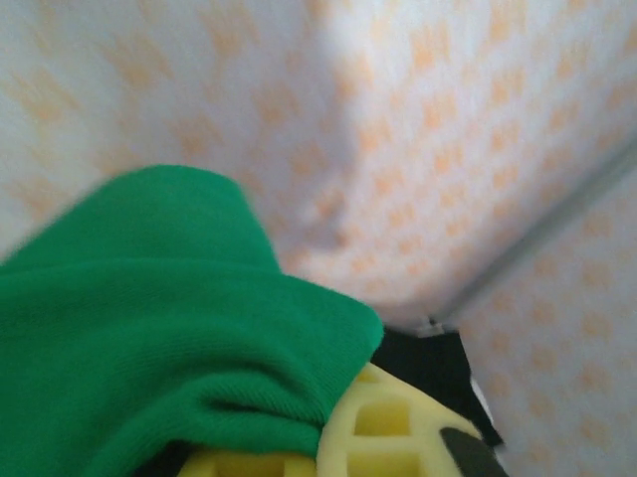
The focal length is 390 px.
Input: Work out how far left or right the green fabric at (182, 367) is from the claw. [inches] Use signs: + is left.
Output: 1.0
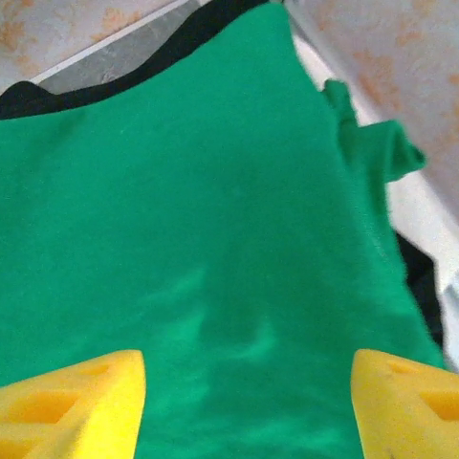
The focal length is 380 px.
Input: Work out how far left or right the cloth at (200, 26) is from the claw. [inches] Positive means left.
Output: 1.0
